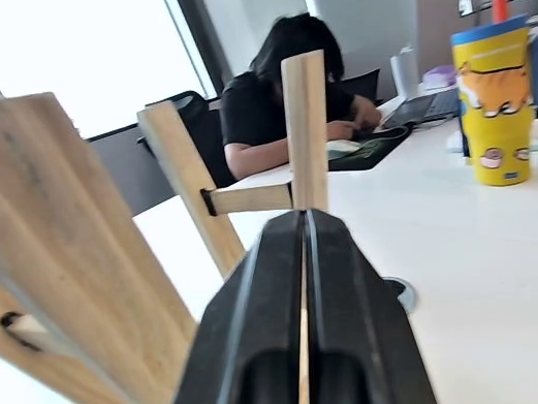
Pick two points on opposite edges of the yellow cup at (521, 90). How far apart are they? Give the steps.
Actual size ≈ 16.5 cm
Opposite edges: (512, 18), (529, 152)
Size in the image = √((529 - 512)² + (152 - 18)²) = 135 px
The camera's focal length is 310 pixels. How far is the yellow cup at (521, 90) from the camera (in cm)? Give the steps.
Distance = focal length × actual size / size in the image = 310 × 16.5 / 135 = 37.9 cm
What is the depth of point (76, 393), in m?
0.20
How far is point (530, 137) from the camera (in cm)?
40.8
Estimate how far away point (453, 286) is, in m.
0.29
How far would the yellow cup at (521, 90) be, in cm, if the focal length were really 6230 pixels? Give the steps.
Distance = focal length × actual size / size in the image = 6230 × 16.5 / 135 = 761.4 cm
